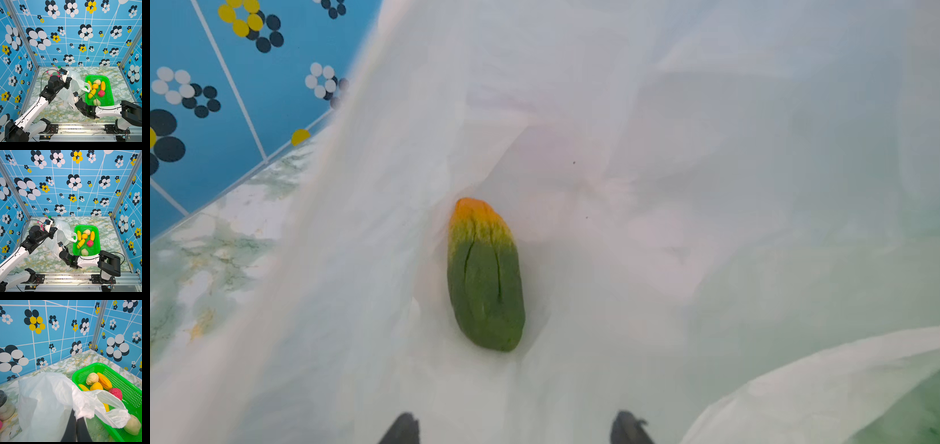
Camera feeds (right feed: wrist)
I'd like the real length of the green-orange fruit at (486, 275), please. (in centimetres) Somewhere around 11.1 cm.
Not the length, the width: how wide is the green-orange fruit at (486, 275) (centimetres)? That'd be about 5.2 cm.
